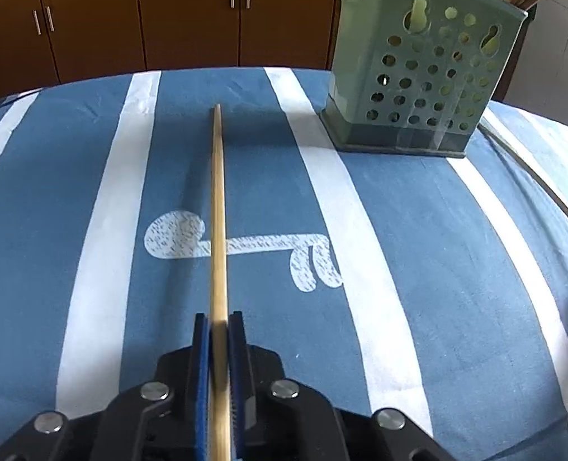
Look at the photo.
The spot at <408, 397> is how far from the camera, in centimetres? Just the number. 12.9
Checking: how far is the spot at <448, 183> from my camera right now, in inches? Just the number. 9.2
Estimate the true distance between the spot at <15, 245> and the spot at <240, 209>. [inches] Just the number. 5.1
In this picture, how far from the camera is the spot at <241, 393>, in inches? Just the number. 3.1
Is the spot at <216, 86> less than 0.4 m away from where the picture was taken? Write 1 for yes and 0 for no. 1
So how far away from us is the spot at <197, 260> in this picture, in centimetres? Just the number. 15.9
